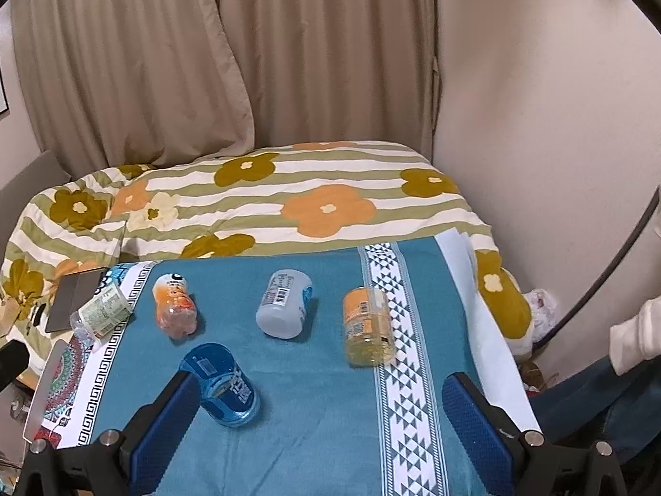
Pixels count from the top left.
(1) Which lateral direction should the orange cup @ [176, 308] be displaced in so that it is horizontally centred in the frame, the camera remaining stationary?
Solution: right
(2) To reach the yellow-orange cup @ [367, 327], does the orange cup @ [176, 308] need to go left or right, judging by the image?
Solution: right
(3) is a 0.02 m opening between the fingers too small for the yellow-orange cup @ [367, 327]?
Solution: yes
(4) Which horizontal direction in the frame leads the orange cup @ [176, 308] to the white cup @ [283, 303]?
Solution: right
